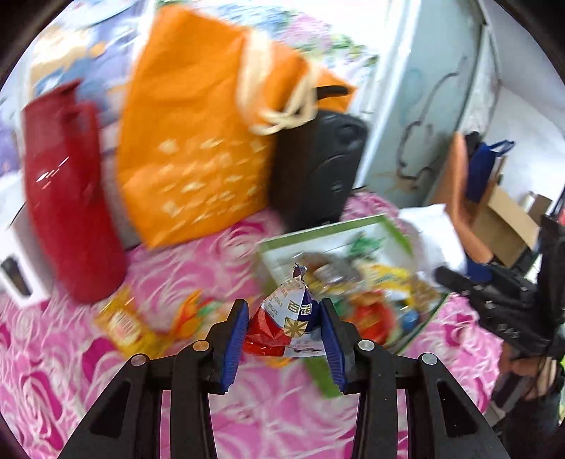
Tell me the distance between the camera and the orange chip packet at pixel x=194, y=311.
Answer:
Approx. 24.9 centimeters
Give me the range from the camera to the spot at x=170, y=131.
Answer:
Approx. 20.3 centimeters
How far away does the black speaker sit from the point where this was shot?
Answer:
Approx. 30.2 centimeters
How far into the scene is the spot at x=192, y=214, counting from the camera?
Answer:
Approx. 29.1 centimeters
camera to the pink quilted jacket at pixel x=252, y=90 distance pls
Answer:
Not in the image
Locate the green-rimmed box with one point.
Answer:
x=357, y=222
